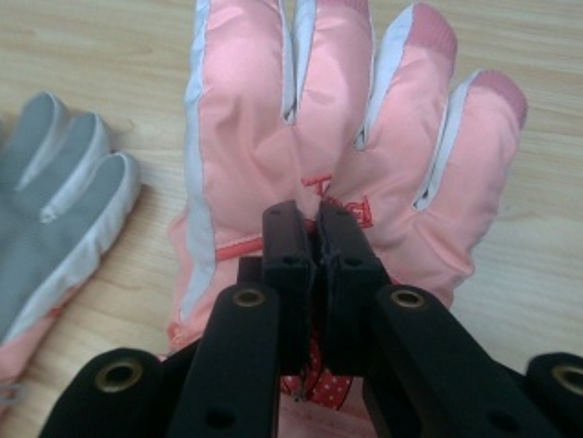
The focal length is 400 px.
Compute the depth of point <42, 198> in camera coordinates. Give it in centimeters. Depth: 19.2 centimeters.
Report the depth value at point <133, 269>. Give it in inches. Depth: 8.0 inches.
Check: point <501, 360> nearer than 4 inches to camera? No
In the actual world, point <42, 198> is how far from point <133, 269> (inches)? Roughly 2.3 inches.
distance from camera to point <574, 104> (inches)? Its depth is about 9.5 inches.
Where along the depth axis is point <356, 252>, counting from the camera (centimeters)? 8.2 centimeters from the camera.
